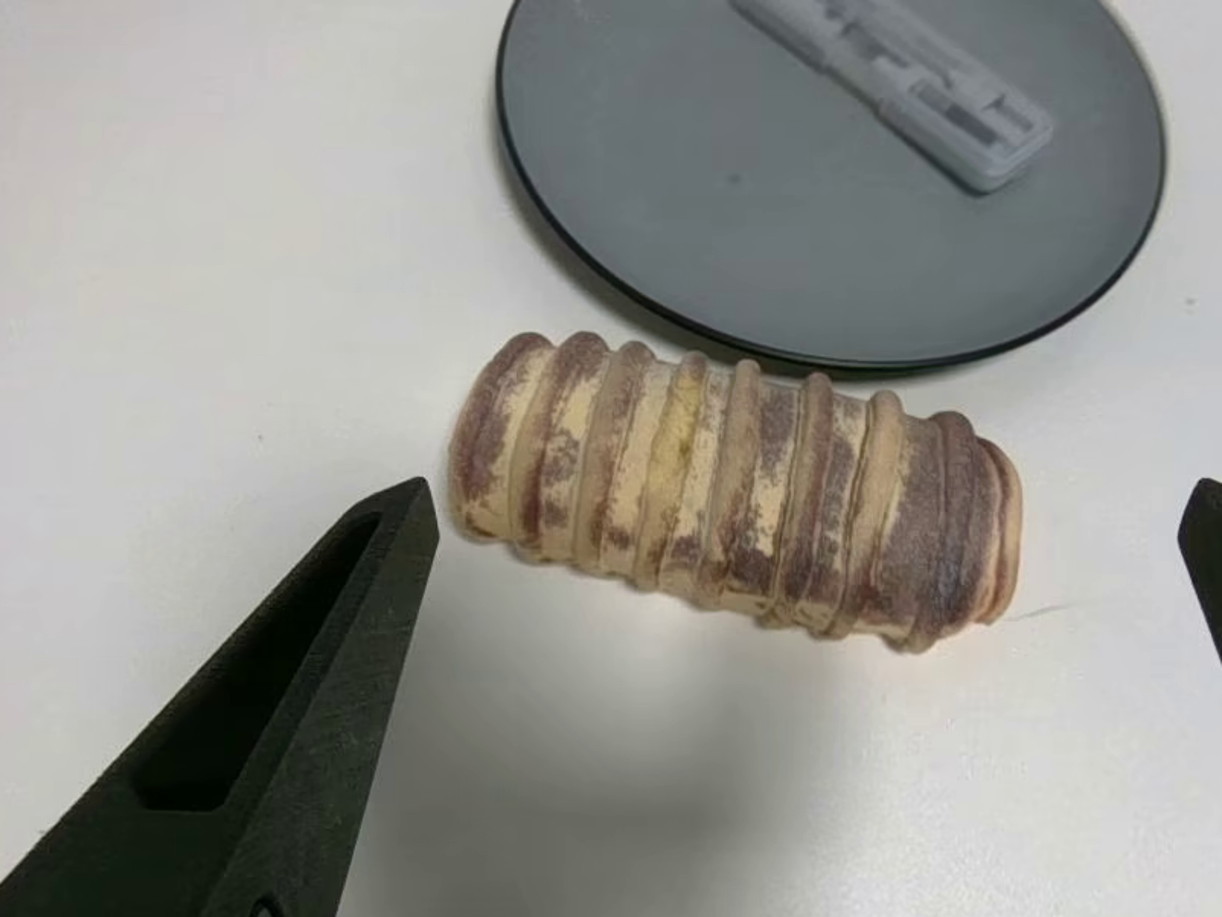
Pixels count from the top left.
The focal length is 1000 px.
From the image, the width of the striped bread roll is estimated at 0.065 m.
The true length of the striped bread roll, not its pixel size, is 0.149 m.
The distance from the camera to the case is 0.340 m.
